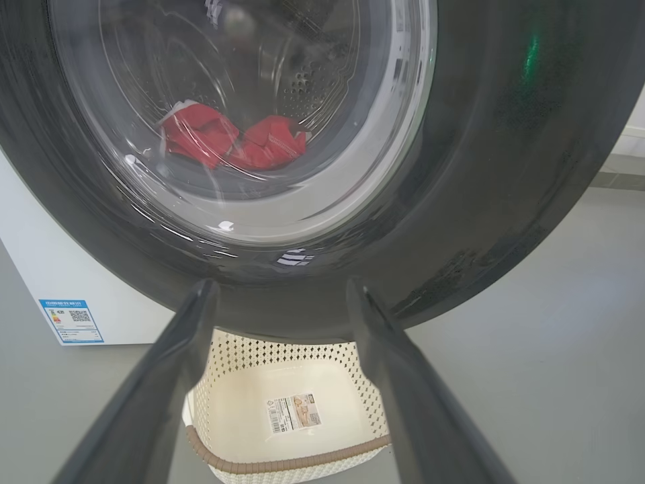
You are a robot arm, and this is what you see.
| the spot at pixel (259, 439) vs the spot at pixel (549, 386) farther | the spot at pixel (549, 386) |
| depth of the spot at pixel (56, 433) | 417 mm |
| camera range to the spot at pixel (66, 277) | 421 mm |
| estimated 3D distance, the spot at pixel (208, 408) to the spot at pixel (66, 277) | 286 mm |
